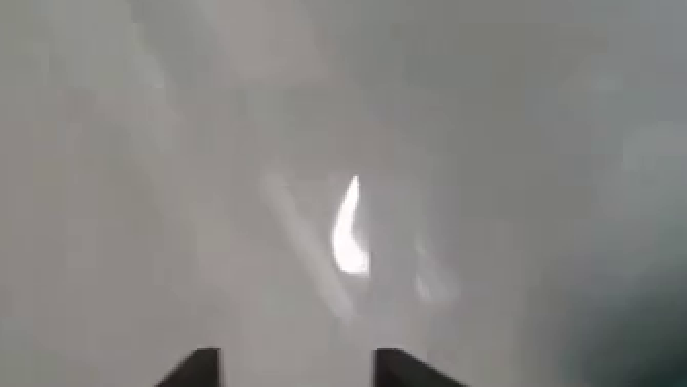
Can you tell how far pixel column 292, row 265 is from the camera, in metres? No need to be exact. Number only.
0.24

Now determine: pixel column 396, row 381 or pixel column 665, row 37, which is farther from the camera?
pixel column 665, row 37

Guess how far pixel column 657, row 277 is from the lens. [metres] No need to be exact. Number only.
0.23

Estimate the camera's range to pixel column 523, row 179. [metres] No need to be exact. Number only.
0.23

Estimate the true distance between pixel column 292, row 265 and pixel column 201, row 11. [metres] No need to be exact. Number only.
0.09

